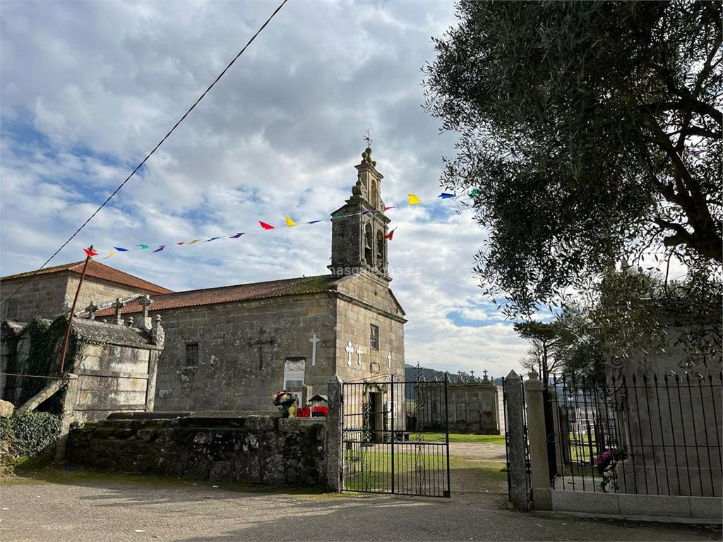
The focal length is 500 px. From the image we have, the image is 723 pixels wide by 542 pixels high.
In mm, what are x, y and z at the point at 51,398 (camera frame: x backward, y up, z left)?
(-11828, -2991, 7283)

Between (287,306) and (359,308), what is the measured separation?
302cm

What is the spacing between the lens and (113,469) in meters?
11.4

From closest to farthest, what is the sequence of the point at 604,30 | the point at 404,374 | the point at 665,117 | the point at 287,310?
the point at 604,30 < the point at 665,117 < the point at 287,310 < the point at 404,374

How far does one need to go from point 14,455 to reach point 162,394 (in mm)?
10438

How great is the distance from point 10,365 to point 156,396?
8.79 meters

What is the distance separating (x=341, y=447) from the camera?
385 inches

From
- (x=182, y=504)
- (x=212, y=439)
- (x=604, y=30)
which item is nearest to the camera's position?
(x=604, y=30)

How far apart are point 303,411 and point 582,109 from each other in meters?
8.63

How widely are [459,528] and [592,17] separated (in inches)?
250

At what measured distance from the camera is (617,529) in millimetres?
6863

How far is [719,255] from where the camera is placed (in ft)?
19.5

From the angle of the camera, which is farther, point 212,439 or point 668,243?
point 212,439

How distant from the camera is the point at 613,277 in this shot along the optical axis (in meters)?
7.09

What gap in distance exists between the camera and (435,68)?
8.20 m

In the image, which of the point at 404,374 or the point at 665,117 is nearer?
the point at 665,117

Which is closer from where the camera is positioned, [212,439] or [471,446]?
[212,439]

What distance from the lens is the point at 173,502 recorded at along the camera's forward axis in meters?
8.25

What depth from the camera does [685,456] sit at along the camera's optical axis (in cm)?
824

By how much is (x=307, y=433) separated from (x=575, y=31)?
823 centimetres

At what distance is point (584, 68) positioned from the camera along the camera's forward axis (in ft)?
17.3

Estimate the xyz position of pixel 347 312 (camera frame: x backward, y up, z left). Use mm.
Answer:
(-19891, -1658, 543)

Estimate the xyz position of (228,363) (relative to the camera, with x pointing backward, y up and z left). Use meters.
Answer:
(-20.25, -3.73, 5.35)
